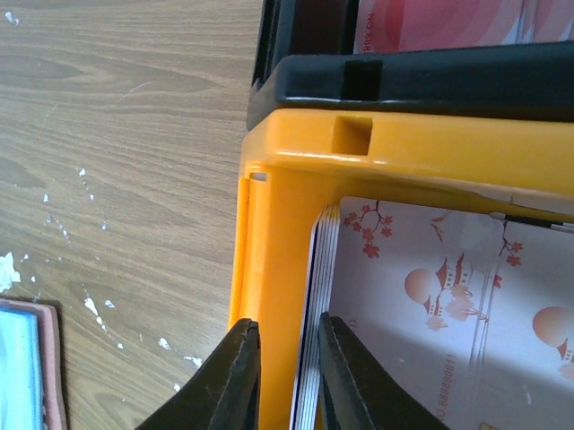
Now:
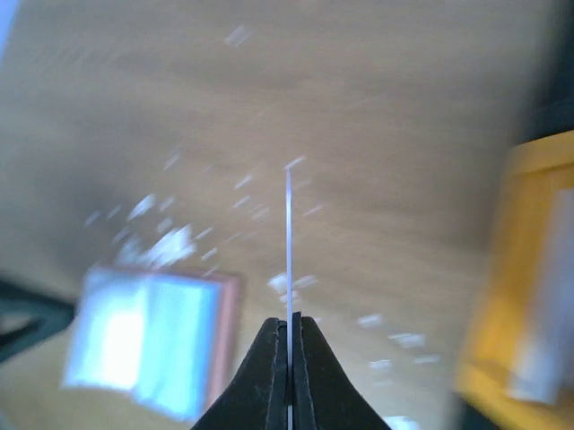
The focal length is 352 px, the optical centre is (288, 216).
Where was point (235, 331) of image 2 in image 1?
[64, 360]
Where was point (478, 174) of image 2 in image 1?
hidden
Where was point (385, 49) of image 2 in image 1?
[139, 26]
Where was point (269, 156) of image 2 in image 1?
[60, 168]
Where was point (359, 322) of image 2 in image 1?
[154, 346]
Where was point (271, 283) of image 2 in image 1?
[82, 309]
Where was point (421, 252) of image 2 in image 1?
[194, 269]
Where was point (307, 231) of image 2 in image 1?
[101, 251]
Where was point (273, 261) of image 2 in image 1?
[80, 285]
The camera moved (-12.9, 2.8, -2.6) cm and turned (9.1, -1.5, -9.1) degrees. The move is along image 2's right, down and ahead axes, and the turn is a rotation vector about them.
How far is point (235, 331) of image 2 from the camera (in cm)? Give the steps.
In image 1: (64, 360)
Lens distortion: small
With the camera's turn undone = (64, 360) rotated by (-9.1, 1.5, 9.1) degrees = (36, 387)
Disparity in x = 36 - 235 = -199 px
Pixels from centre = 36 - 288 = -252 px
Depth = (focal length · move right - pixels from centre · move ahead) / disparity = (352 · (-12.9) - (-252) · (-2.6)) / (-199) = (-4540.8 - 655.2) / (-199) = -5196 / (-199) = 26.1 cm
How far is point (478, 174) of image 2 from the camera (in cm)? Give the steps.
In image 1: hidden, so can't triangulate
Estimated depth ≈ 19.8 cm
